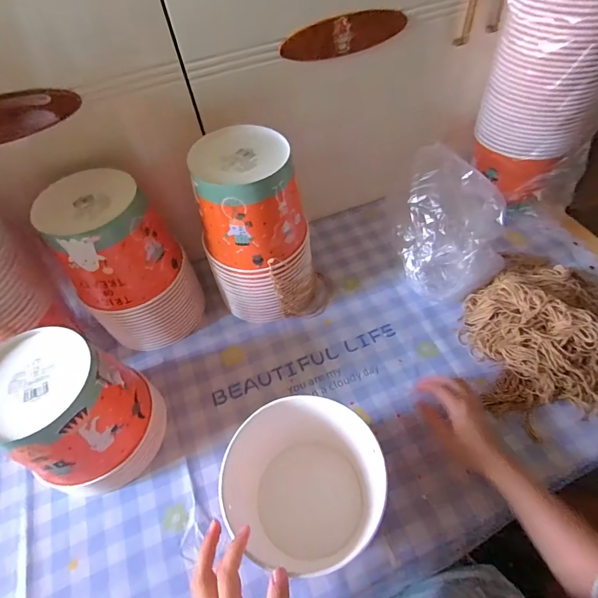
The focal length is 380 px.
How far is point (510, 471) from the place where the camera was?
42.0 cm

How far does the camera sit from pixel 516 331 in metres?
0.552

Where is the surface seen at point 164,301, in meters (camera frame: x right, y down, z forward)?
(-0.206, 0.004, 0.594)

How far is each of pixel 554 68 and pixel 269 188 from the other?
0.451m

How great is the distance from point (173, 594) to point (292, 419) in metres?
0.233

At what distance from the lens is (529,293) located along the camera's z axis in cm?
55.0

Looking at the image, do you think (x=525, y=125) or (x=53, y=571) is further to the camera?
(x=525, y=125)

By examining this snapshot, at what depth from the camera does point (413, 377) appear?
0.571 m

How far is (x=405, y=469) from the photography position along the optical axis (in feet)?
1.606

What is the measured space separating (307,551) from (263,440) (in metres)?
0.139

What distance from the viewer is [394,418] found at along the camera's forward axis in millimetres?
537

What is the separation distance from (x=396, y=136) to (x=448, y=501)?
0.711m

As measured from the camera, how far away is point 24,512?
0.502 meters

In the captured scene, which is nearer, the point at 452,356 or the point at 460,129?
the point at 452,356

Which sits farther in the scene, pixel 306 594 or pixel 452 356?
pixel 452 356

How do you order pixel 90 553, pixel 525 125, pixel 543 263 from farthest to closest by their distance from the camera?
pixel 543 263
pixel 525 125
pixel 90 553

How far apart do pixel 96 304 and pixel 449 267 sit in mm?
528

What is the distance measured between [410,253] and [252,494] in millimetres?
400

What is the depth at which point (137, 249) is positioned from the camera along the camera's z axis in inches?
20.00

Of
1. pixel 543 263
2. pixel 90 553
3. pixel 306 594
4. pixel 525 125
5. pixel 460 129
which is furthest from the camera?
pixel 460 129

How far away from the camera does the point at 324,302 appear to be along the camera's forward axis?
671 mm

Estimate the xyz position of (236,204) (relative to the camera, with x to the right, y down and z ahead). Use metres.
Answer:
(-0.075, -0.115, 0.465)

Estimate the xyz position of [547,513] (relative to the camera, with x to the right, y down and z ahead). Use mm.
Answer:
(266, 230, 397)
